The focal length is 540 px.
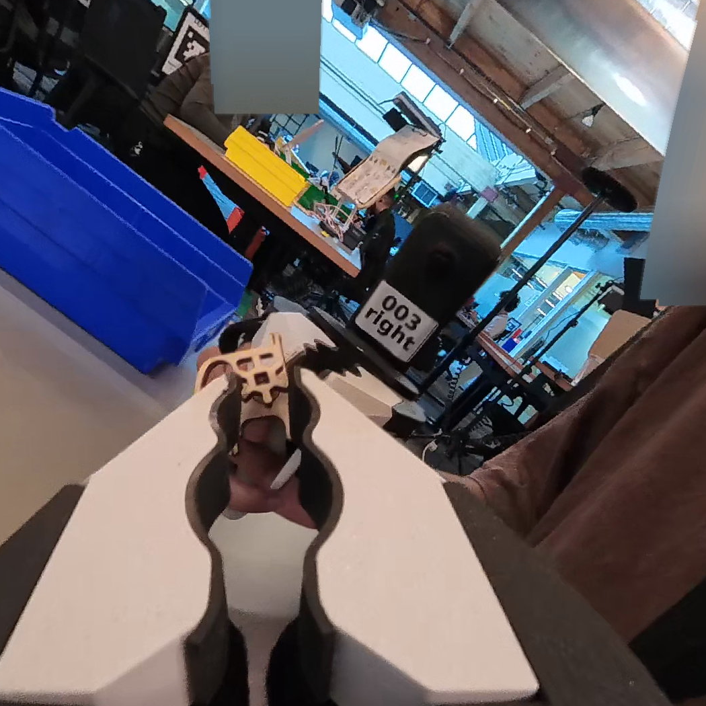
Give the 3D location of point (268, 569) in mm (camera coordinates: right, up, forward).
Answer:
(-61, -153, 353)

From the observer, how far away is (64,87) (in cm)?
207.3

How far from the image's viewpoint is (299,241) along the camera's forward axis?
188.3 centimetres

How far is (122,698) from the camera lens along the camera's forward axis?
5.4 centimetres

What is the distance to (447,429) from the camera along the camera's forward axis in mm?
4078

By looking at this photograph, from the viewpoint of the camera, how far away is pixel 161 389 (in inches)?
18.27

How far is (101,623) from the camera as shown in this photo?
62 millimetres

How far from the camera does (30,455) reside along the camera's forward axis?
284 mm

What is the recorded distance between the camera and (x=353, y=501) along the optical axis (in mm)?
90

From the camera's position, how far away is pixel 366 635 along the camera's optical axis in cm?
6.6

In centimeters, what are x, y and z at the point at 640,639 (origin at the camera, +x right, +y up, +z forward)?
(13.0, -13.5, 25.6)
